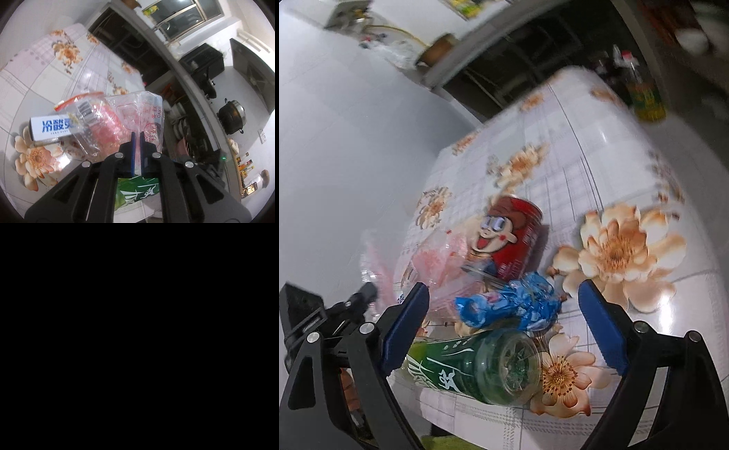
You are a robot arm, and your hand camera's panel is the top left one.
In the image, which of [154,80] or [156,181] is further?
[154,80]

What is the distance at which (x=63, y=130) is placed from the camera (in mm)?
123

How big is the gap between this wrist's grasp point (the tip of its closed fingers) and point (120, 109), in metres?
0.041

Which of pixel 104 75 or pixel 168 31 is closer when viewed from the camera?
pixel 104 75

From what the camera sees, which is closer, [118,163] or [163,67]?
[118,163]

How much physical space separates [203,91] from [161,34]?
1.127 meters

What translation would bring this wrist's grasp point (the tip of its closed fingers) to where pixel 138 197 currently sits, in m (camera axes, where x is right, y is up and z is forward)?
(0.002, -0.124, 0.009)

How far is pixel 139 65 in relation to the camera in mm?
1475

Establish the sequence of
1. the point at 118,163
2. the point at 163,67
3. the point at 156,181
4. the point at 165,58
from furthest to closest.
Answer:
the point at 163,67 > the point at 165,58 > the point at 156,181 > the point at 118,163

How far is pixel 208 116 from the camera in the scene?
61.4cm

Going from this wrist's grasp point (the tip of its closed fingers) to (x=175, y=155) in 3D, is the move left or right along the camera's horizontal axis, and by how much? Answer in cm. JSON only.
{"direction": "right", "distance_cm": 29.7}

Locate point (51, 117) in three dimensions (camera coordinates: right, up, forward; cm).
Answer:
(-12.3, -1.2, 11.2)

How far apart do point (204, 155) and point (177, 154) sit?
15.96 inches

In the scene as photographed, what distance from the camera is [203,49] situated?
1.132 meters

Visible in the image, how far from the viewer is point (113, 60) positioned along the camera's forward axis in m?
0.511

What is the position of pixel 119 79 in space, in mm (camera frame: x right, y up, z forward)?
(-80, 129, 445)

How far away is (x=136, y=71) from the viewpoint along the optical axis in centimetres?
72.0

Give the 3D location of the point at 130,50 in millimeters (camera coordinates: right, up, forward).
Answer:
(-111, 791, 1271)

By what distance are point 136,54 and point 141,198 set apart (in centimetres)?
149.8

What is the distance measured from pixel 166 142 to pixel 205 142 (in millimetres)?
445

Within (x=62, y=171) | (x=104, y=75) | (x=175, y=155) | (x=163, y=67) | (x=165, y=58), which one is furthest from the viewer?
(x=163, y=67)

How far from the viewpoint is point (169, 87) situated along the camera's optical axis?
3.661 feet

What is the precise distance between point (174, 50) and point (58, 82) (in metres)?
1.383

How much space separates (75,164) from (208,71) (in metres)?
1.057

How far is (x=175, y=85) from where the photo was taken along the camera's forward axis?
3.775ft

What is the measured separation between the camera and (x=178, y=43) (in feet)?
4.414

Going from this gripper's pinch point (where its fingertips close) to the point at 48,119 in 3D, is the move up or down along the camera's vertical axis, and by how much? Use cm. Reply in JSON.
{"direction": "up", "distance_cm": 2.1}
